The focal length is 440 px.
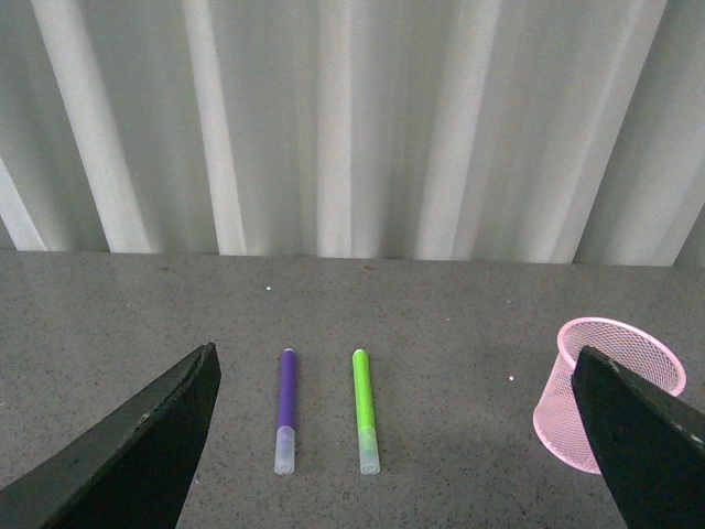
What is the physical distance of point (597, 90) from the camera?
521 millimetres

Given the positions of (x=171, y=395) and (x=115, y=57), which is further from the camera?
(x=115, y=57)

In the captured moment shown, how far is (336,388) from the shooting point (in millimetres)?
434

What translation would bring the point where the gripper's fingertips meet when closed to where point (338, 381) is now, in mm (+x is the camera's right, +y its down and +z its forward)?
(-22, 90, 340)

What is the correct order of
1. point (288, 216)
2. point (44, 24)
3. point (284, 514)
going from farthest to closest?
point (288, 216), point (44, 24), point (284, 514)

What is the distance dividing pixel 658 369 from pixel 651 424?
336 mm

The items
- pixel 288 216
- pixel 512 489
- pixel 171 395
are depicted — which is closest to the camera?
pixel 171 395

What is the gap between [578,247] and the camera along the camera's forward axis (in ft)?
2.21

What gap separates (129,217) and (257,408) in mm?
356

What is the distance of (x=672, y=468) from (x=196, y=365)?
0.09 m

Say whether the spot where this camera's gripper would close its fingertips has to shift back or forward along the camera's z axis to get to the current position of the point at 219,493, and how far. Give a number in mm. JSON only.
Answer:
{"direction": "forward", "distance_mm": 236}

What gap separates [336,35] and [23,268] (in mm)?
510

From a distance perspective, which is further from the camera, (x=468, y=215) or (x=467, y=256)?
(x=467, y=256)

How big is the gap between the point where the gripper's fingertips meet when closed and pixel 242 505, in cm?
29.2

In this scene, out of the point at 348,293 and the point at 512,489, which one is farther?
the point at 348,293

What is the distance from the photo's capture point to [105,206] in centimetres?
59.8

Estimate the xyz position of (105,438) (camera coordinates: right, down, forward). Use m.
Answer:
(-0.039, 0.026, 0.068)

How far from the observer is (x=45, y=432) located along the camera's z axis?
37.6cm

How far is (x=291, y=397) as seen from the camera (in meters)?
0.41

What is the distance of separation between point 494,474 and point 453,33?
458 millimetres

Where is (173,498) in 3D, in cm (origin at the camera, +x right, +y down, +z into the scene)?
(-3.3, 4.2, 8.1)

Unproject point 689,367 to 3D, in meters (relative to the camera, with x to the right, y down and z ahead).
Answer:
(0.373, 0.107, 0.482)

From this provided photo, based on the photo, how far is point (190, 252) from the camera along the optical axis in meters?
0.70

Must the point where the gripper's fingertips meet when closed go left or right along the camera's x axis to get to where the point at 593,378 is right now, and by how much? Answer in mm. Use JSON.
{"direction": "right", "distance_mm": 42}

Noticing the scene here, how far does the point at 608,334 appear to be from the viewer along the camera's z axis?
376 millimetres

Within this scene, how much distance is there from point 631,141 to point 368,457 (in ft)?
1.81

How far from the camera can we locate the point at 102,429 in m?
0.07
